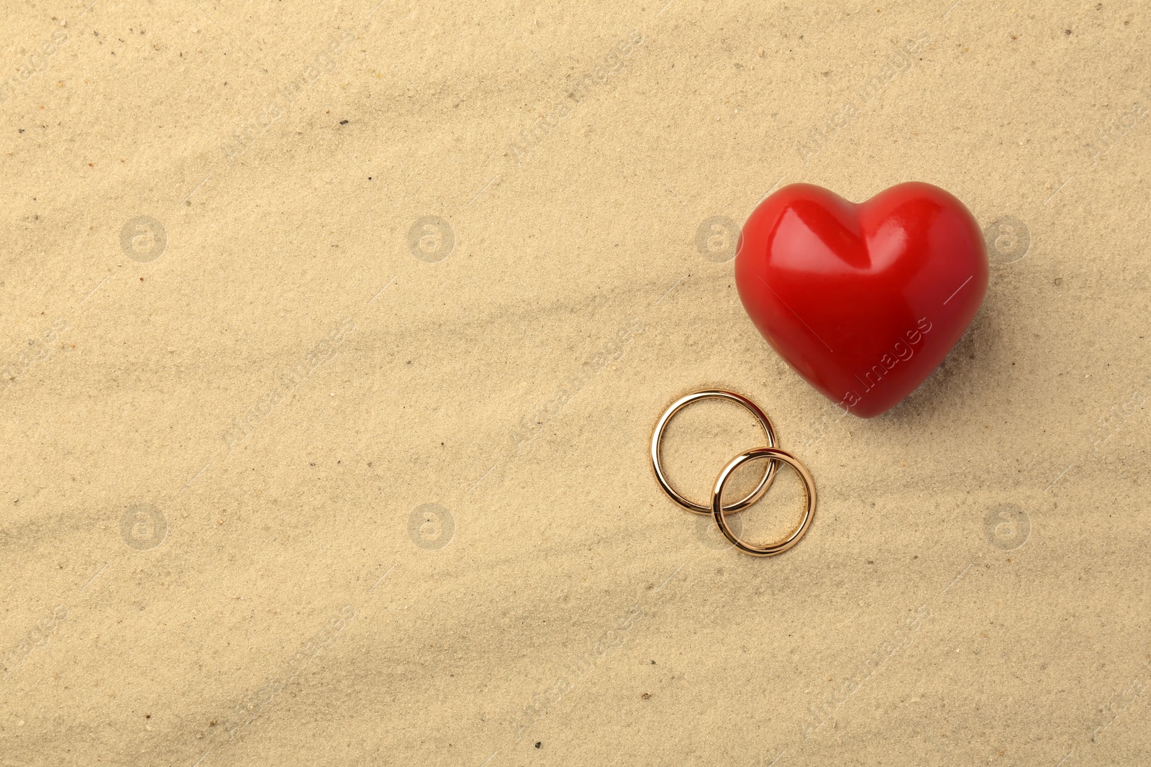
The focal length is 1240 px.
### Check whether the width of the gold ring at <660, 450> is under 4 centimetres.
yes

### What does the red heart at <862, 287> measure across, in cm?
It measures about 4.0 centimetres.

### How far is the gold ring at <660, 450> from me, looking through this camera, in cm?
Maybe 21.8 centimetres.

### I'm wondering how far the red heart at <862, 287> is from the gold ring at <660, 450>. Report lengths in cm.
Best guess: 4.7 centimetres.

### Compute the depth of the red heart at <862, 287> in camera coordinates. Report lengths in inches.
Roughly 7.7 inches.

